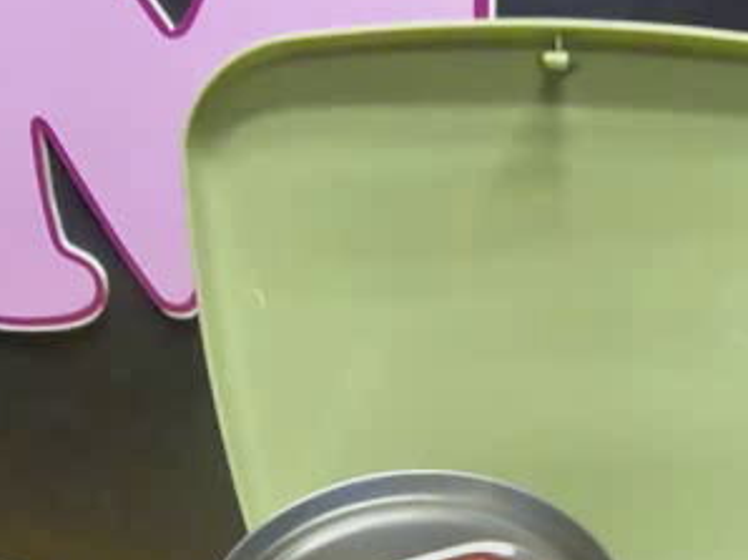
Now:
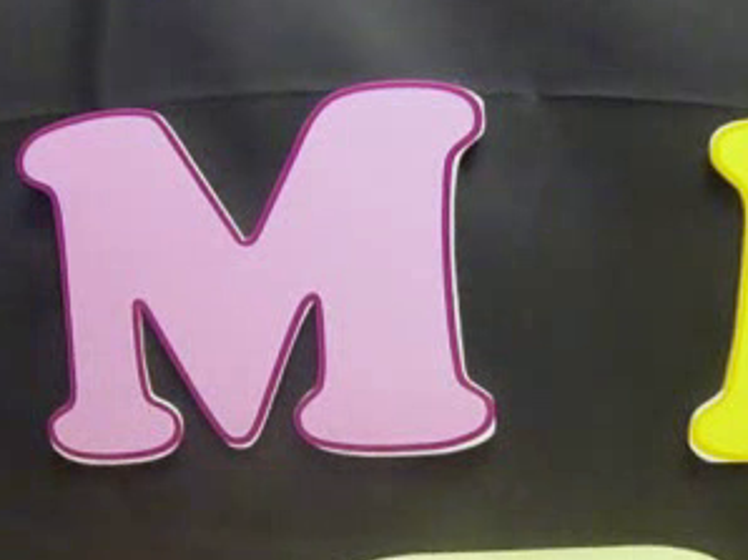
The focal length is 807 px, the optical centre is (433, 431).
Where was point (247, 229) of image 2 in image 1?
[176, 13]
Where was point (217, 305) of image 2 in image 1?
[136, 118]
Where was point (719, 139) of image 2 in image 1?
out of view
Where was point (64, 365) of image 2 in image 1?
out of view
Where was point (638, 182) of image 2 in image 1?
out of view
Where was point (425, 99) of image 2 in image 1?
out of view
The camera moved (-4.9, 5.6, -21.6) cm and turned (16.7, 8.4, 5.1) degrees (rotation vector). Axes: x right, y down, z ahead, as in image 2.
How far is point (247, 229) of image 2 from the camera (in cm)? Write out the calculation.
Match in image 1: (176, 13)
Lens distortion: too large to triangulate
Depth ≈ 57.0 cm
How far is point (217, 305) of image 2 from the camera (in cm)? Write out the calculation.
Match in image 1: (136, 118)
Lens distortion: too large to triangulate
Depth ≈ 58.6 cm
